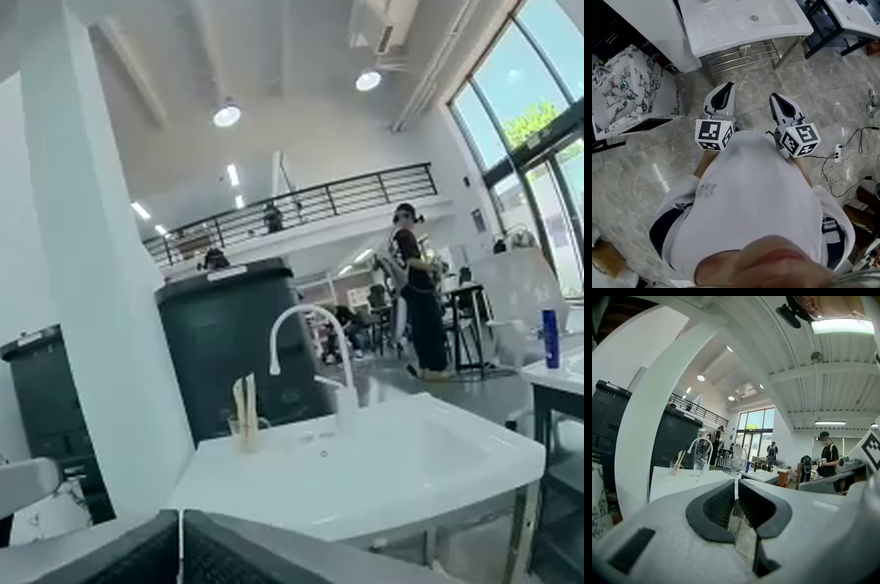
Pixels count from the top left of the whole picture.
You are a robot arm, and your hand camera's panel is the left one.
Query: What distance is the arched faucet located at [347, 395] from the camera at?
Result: 79.8 centimetres
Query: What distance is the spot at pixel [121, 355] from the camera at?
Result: 64.7 centimetres
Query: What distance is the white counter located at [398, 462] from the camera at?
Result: 56.6 centimetres
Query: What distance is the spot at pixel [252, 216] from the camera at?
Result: 626.3 centimetres
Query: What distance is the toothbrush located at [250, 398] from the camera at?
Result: 74.9 centimetres
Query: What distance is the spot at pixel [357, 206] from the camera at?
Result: 641.0 centimetres
